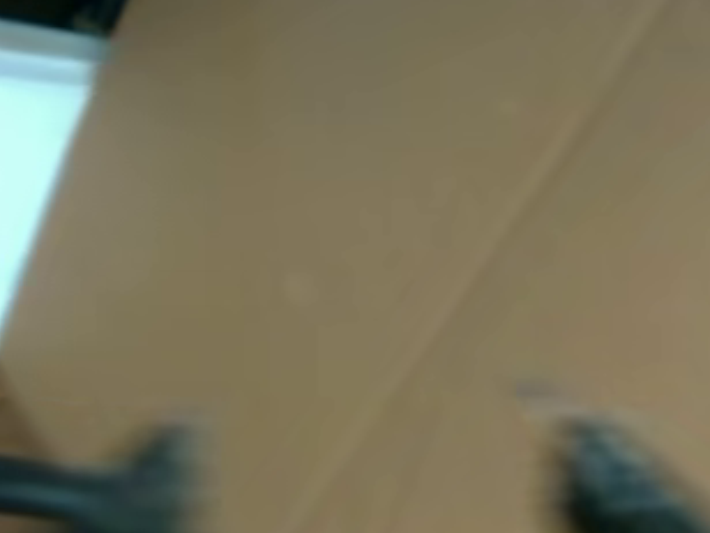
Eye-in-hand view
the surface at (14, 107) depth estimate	66 cm
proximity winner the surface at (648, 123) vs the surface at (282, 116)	The surface at (648, 123)
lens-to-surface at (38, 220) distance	78 cm
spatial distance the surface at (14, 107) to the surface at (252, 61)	23 cm
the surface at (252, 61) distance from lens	60 cm
